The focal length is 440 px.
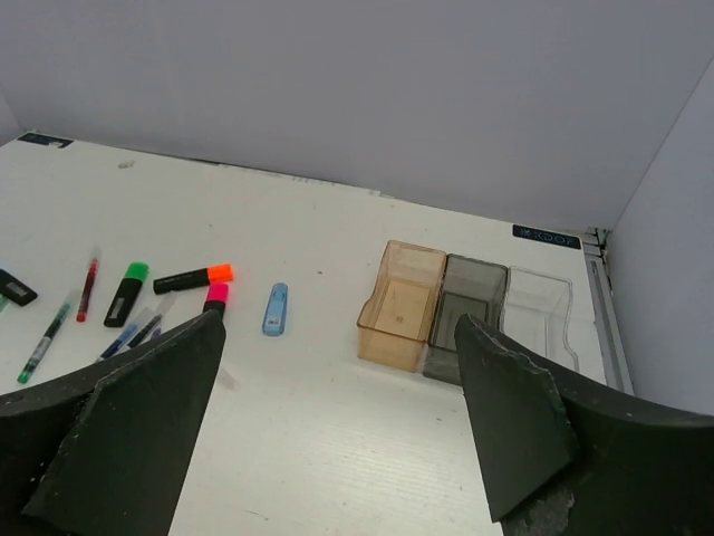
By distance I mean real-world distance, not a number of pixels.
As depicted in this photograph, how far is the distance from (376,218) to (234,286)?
26.5 centimetres

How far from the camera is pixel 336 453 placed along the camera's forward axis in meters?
0.447

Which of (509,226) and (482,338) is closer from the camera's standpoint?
(482,338)

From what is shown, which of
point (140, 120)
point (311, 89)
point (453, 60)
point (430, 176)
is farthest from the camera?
point (140, 120)

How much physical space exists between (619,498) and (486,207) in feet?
2.510

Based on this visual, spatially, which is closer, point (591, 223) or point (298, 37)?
point (298, 37)

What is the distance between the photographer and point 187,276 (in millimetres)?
597

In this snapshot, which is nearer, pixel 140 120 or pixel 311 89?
pixel 311 89

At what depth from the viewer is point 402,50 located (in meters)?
0.647

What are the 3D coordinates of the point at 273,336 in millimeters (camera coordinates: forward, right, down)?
(550, -105, 78)

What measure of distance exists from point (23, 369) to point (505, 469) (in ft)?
1.887

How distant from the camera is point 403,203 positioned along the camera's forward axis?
77.1 centimetres

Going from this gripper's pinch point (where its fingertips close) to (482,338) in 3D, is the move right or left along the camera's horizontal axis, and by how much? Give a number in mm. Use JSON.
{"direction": "right", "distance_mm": 41}

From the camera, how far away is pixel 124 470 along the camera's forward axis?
0.088 meters

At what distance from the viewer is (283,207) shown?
74.8 cm

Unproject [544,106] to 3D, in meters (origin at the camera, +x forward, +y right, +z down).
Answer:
(0.648, 0.280, -0.251)

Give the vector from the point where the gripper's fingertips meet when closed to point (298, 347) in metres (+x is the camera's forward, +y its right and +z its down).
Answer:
(0.391, -0.066, 0.074)

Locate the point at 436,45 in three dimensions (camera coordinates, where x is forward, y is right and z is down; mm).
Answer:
(631, 115, -333)

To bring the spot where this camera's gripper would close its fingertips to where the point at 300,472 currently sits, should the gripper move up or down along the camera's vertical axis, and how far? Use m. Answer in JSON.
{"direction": "down", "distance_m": 0.180}

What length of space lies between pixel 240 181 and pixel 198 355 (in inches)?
28.27

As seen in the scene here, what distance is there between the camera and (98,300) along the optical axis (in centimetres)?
57.8

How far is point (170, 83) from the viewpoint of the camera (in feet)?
2.556

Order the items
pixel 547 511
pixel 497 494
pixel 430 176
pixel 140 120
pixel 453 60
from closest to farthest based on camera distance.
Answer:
pixel 547 511, pixel 497 494, pixel 453 60, pixel 430 176, pixel 140 120

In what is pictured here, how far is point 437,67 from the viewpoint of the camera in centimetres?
65.0

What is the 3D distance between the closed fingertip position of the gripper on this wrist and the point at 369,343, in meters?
0.359

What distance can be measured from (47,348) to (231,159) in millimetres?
481
